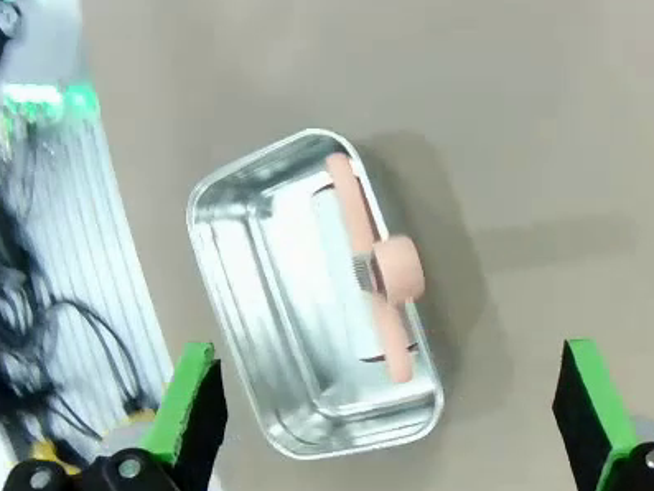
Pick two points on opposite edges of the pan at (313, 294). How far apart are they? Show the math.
Actual span ≈ 18.8 cm
Opposite edges: (257, 150), (367, 450)
Apparent span = √((367 − 257)² + (450 − 150)²) = 320 px
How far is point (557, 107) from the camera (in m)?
0.335
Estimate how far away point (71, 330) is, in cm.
71.4
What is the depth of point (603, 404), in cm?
10.6
